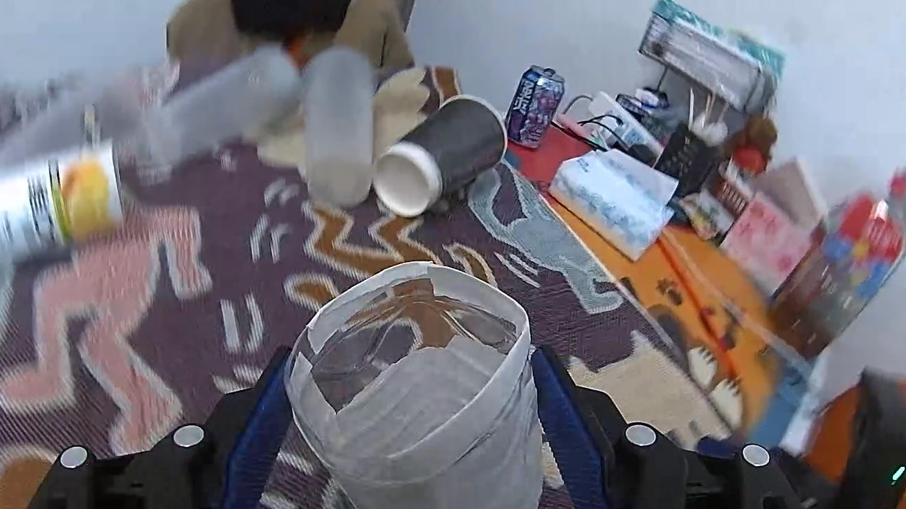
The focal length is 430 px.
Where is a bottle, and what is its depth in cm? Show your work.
Location: (338, 95)
Edges: (305, 125), (372, 127)
Size in pixels = sqrt((372 - 305)^2 + (127 - 125)^2) = 67 px
Actual size ≈ 6.3 cm
Depth = focal length * actual size / size in pixels = 430 * 6.3 / 67 = 40.4 cm
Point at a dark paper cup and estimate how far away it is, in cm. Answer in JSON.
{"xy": [461, 139], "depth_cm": 38.5}
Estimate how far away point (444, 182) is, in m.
0.360
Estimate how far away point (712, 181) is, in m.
0.657
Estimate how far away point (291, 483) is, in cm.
18.6
